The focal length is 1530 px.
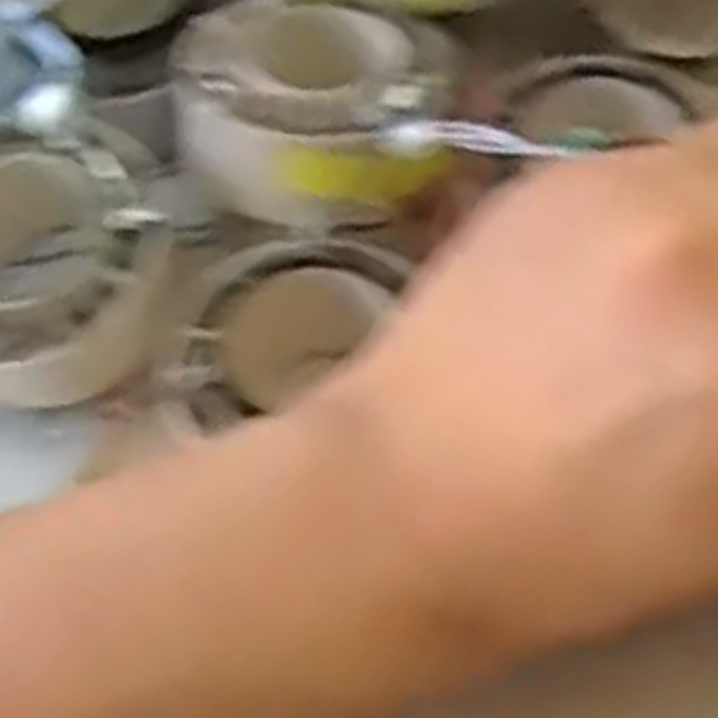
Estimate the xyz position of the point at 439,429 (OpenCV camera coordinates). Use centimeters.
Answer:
(1.5, 1.3, 28.7)

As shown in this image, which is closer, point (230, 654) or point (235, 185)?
point (230, 654)

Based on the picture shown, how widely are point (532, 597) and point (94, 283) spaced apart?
0.132 meters

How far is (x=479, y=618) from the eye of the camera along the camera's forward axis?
0.290 m

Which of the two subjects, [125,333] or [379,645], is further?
[125,333]

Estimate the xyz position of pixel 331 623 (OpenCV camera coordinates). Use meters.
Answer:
(-0.005, 0.048, 0.285)

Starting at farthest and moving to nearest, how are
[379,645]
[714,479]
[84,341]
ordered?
[84,341], [379,645], [714,479]

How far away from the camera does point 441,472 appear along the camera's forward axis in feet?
0.929

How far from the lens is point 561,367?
0.275 m

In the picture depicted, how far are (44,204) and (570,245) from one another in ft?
0.494

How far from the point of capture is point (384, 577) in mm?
283

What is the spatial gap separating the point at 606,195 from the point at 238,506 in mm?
89

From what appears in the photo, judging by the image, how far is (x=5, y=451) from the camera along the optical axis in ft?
1.259

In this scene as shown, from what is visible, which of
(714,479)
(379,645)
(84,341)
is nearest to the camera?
(714,479)

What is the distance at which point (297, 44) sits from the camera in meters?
0.381

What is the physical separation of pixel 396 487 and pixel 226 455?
0.033 m

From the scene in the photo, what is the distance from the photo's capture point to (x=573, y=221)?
0.284 meters

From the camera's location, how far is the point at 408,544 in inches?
11.10

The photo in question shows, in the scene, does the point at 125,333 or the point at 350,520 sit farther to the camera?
the point at 125,333

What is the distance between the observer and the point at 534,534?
10.89 inches

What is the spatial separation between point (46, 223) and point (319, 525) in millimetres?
135

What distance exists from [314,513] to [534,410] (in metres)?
0.045

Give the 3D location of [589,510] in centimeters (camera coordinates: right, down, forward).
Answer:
(4.1, 2.7, 27.2)
